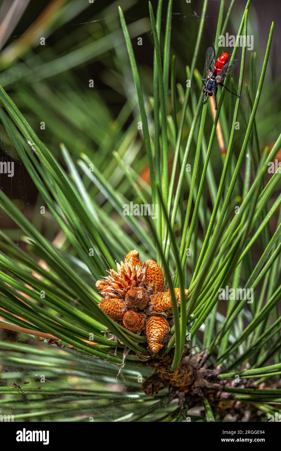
The scene depth at the immature pine cone at pixel <165, 300> is 11.9 centimetres.
The z-distance from the camera to the fly is 13.2 centimetres.
The physical length of the fly comes to roughly 1.4 centimetres.
